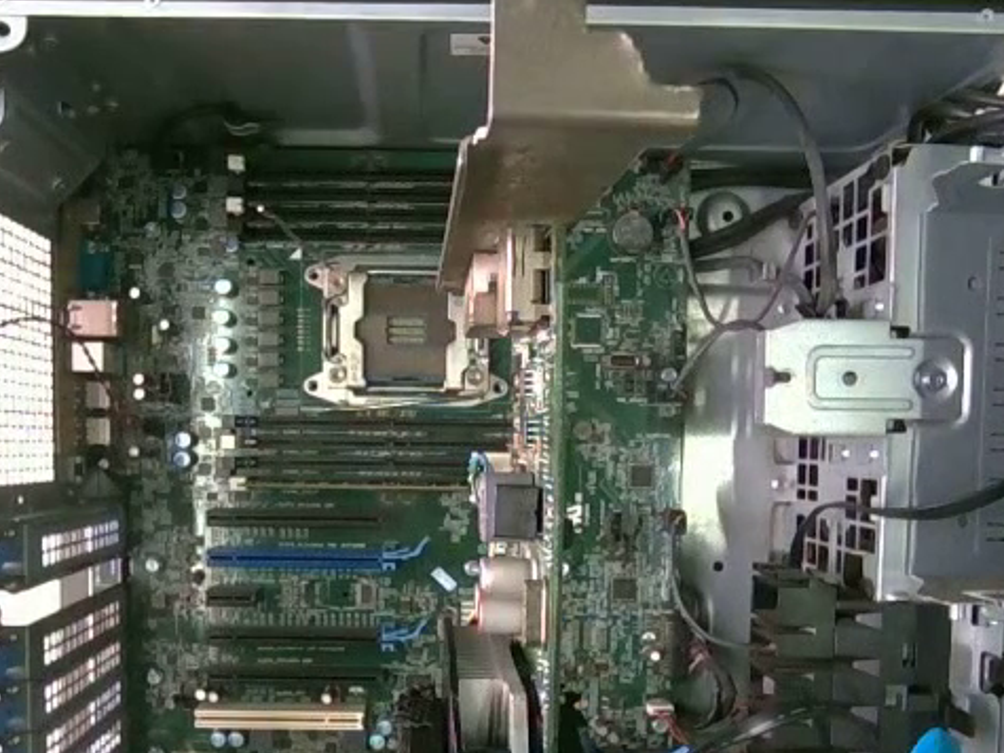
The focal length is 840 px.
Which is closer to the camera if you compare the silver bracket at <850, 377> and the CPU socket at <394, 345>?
The silver bracket.
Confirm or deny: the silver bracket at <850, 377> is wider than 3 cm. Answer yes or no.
Yes.
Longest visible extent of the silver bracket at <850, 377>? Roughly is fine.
9 cm.
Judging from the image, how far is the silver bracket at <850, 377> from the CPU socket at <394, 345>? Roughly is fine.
21 cm.
